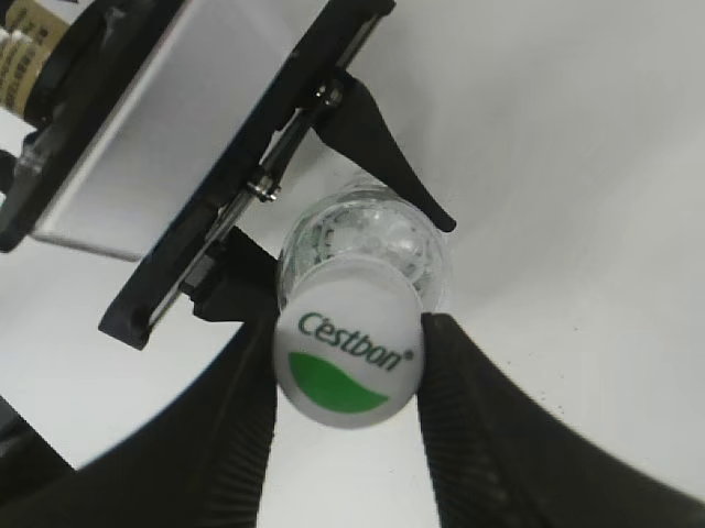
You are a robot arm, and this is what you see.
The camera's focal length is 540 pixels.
Could you check which is nearer to the camera, the surface at (396, 419) or the cap at (349, 352)? Answer in a sentence.

The closer one is the cap at (349, 352).

What is the depth value of the surface at (593, 67) in cm? Tell me briefly.

Looks like 27.2 centimetres.

The surface at (538, 276) and the surface at (483, 486): which of them is farther from the lens? Tell me briefly.

The surface at (538, 276).

What depth would a depth sensor at the camera report for the surface at (437, 420) in cm? Answer in a sentence.

It's 10.2 centimetres away.

